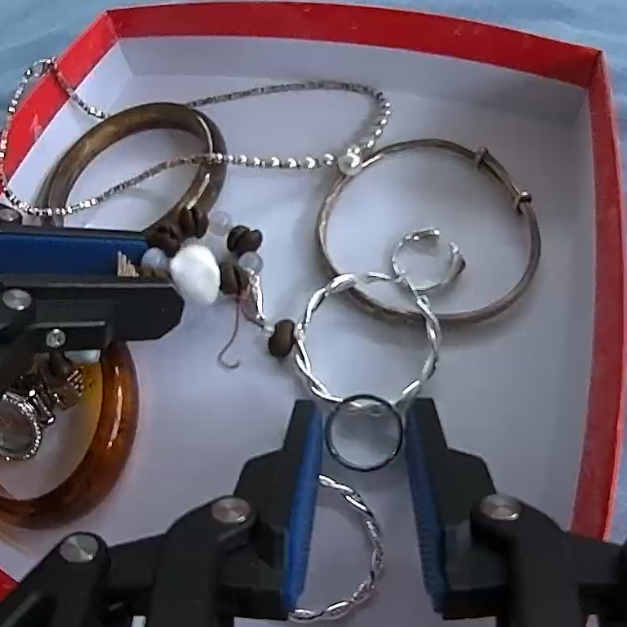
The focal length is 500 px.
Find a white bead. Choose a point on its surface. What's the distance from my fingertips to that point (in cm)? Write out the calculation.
Where the fingertips would meet: pixel (367, 421), depth ≈ 12.9 cm
White bead: pixel (195, 273), depth ≈ 13.3 cm
Ahead = object depth - fingertip depth = 13.3 - 12.9 = 0.4 cm
Right of the fingertips ≈ -4.7 cm
Down from the fingertips ≈ -3.9 cm
Straight-line distance = √(ahead² + right² + down²) = √(0.4² + (-4.7)² + (-3.9)²) = 6.1 cm
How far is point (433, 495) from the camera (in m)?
0.082
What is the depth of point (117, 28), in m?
0.182
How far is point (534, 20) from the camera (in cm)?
20.5
